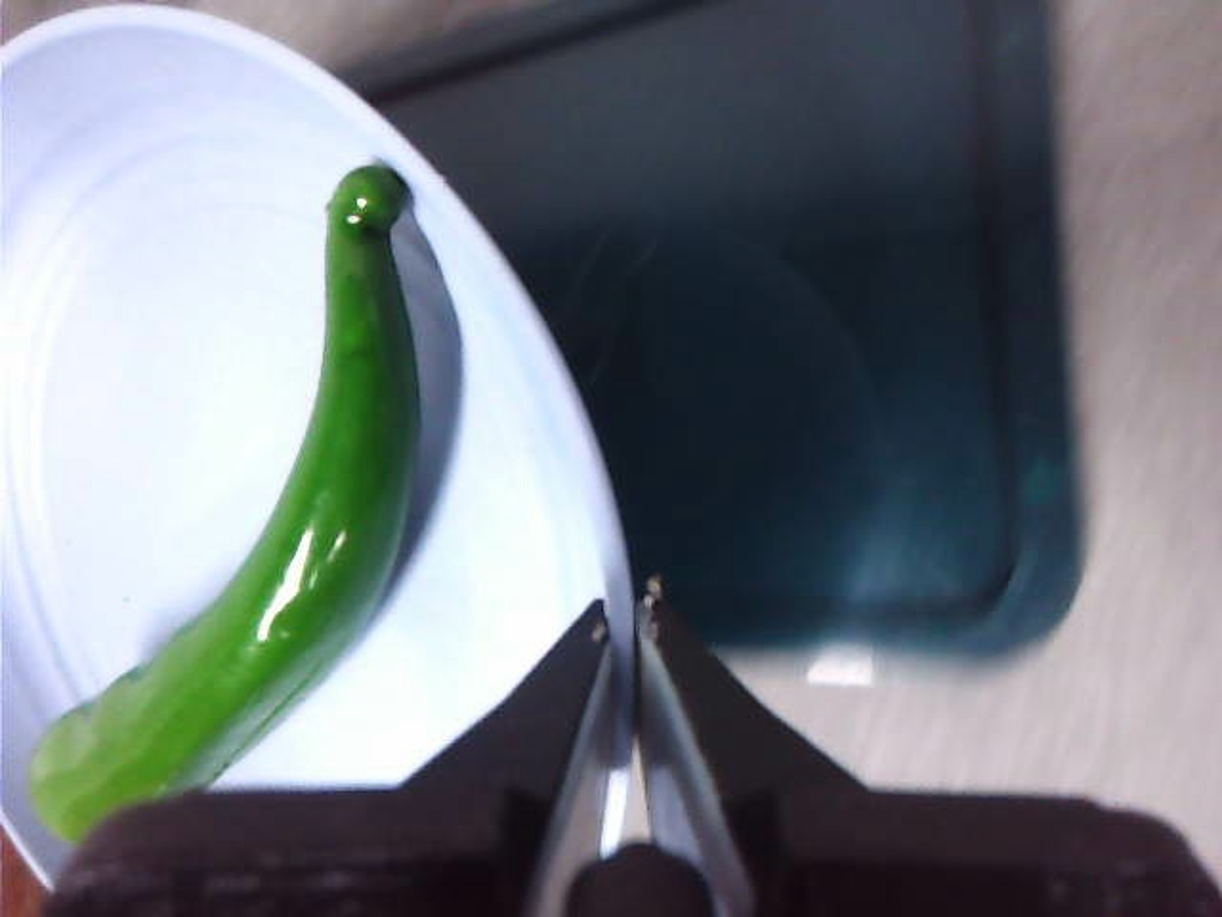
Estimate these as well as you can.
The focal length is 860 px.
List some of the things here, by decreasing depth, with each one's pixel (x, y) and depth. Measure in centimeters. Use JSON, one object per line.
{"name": "dark green tray", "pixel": [793, 264], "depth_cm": 19.8}
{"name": "green toy pepper", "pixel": [321, 564], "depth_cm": 14.8}

